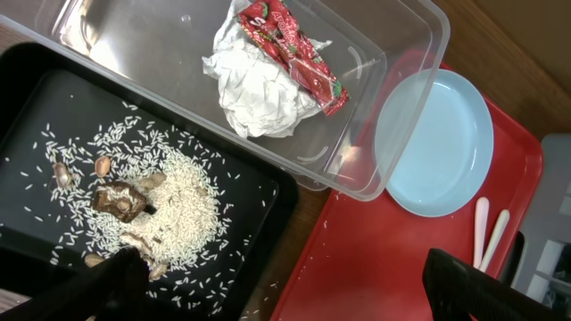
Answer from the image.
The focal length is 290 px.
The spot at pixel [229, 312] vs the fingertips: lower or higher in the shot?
lower
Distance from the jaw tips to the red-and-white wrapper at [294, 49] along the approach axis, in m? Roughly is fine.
0.24 metres
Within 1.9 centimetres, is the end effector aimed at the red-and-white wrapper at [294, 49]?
no
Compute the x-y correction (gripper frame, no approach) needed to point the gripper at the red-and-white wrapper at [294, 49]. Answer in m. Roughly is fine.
0.01 metres to the right, 0.05 metres up
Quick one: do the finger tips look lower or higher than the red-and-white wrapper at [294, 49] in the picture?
lower
